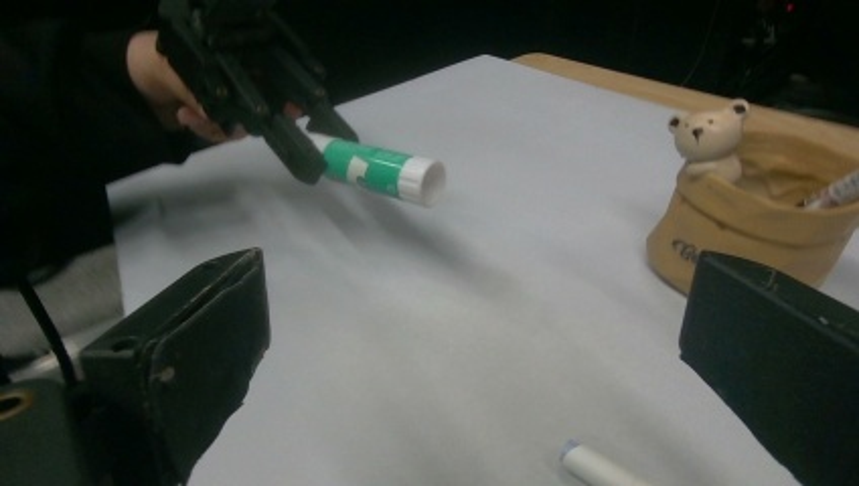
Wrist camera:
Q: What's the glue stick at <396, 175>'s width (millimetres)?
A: 23 millimeters
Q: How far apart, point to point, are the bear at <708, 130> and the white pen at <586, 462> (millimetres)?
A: 157 millimeters
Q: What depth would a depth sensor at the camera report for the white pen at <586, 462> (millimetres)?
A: 177 millimeters
